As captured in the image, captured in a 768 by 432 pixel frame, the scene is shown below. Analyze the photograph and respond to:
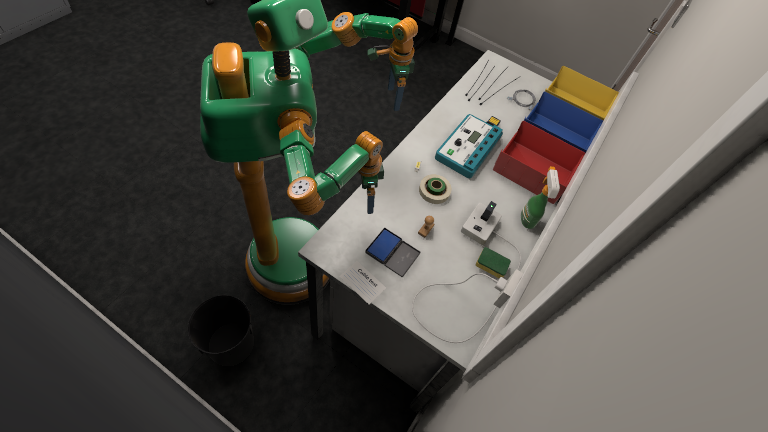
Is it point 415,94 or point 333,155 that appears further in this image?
point 415,94

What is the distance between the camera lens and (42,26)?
2.964 meters

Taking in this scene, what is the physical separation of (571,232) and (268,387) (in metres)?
1.456

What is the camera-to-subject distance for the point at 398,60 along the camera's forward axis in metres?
1.210

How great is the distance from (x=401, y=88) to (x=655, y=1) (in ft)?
7.142

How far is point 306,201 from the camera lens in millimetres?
1007

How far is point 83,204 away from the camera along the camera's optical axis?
89.11 inches

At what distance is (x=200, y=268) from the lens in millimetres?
2145

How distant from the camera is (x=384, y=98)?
9.707 feet

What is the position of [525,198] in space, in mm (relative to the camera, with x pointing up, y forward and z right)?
(63, 1584, 513)

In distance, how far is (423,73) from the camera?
10.333ft

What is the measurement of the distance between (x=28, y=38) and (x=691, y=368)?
3858 mm

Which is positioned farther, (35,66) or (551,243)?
(35,66)

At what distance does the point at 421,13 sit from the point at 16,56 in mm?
2624

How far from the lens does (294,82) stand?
1209 millimetres

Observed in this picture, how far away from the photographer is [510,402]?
62.7 centimetres

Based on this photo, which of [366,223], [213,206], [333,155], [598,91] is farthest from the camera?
[333,155]

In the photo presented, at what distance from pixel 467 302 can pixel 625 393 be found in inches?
39.90

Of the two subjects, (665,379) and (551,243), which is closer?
(665,379)

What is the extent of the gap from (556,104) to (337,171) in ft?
3.738

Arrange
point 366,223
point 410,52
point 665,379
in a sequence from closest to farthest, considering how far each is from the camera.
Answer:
1. point 665,379
2. point 410,52
3. point 366,223

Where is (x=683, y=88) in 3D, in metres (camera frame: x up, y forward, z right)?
(0.231, 0.793, 0.543)

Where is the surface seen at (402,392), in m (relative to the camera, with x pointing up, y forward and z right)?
(-0.781, 1.935, 0.082)
